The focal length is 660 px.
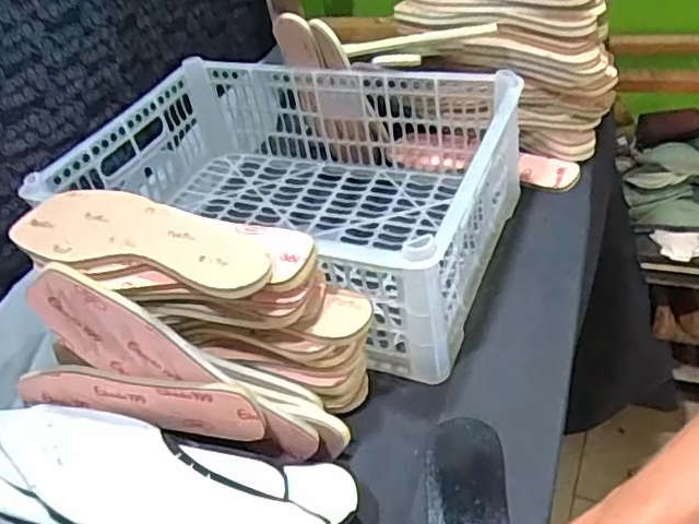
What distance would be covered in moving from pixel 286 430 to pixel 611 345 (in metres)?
0.83

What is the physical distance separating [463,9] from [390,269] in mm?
402

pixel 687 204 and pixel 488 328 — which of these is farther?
pixel 687 204

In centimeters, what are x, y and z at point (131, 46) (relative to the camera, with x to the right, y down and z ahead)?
(-31.0, -30.7, 94.0)

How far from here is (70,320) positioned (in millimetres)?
496

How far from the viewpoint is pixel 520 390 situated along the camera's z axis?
56.0cm

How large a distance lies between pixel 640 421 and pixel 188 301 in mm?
1224

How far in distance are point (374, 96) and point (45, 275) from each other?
1.443 feet

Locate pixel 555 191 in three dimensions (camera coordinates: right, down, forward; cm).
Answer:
(23.7, -8.1, 75.0)

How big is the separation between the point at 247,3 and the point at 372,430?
870 millimetres

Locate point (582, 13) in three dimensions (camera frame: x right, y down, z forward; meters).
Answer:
(0.245, -0.260, 0.683)

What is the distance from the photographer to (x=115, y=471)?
0.47 meters

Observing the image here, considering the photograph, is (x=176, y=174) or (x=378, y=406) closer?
(x=378, y=406)

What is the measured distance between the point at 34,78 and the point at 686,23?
102.6cm

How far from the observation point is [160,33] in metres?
1.01

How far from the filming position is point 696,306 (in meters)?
1.14

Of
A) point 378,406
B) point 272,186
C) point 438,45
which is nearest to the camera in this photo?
point 378,406

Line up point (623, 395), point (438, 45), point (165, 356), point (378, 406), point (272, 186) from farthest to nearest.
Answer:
point (623, 395), point (272, 186), point (438, 45), point (378, 406), point (165, 356)

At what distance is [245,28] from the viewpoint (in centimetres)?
119.5

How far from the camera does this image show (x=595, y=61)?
27.37 inches

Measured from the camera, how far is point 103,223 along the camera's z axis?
53.7 cm

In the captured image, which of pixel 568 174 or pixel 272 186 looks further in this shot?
pixel 272 186

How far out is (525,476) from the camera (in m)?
0.50
